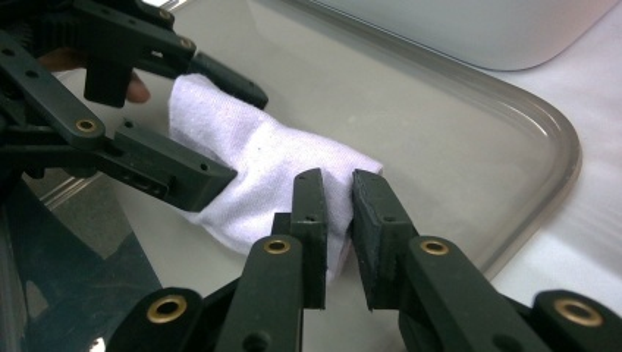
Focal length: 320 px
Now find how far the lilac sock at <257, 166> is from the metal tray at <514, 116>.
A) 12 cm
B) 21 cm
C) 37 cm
A
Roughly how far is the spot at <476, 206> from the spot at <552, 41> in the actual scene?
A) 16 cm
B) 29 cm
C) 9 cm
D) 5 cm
C
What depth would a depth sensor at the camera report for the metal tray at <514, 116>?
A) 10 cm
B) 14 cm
B
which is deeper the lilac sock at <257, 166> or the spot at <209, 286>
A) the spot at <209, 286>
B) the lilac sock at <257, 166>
A
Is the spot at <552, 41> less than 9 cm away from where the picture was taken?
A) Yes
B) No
B
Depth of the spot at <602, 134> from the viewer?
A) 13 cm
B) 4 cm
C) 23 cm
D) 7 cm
A
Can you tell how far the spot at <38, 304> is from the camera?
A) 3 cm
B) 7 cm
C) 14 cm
C
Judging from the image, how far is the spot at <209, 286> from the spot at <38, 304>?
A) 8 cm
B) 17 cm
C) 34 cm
A
